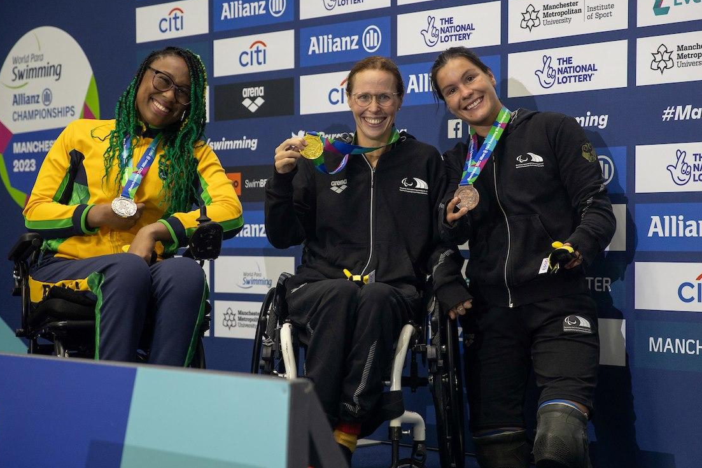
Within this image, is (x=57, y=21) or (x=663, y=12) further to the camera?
(x=57, y=21)

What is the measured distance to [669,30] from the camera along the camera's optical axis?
3.06 meters

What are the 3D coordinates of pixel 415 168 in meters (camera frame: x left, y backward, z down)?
(-0.23, -2.98, -0.24)

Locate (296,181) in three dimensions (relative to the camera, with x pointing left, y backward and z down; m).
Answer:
(0.20, -3.02, -0.19)

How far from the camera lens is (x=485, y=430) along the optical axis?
2.87 meters

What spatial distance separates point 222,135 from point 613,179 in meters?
2.06

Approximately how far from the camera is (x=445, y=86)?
3.01 metres

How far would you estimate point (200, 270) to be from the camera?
8.79ft

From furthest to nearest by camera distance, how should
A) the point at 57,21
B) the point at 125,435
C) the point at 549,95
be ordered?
the point at 57,21 → the point at 549,95 → the point at 125,435

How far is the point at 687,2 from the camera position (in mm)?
3021

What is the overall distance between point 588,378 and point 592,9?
1451mm

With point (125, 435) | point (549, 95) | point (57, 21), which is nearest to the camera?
point (125, 435)

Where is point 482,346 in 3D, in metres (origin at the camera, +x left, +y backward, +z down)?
(-0.47, -2.94, 0.40)

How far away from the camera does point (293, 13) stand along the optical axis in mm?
4055

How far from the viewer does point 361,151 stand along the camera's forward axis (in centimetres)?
297

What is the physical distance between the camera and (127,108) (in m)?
3.03

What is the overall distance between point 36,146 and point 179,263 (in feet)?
8.75

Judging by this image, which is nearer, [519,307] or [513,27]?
[519,307]

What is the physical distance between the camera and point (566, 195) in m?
2.94

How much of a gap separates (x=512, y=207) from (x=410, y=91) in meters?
1.00

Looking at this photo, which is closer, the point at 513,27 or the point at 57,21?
the point at 513,27

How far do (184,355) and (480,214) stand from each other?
3.78 feet

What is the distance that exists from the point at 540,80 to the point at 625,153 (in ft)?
1.54
